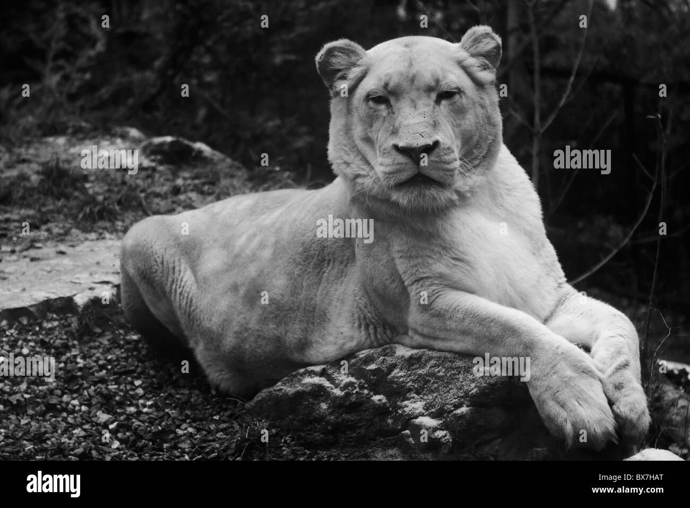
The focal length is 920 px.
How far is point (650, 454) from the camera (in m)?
4.830
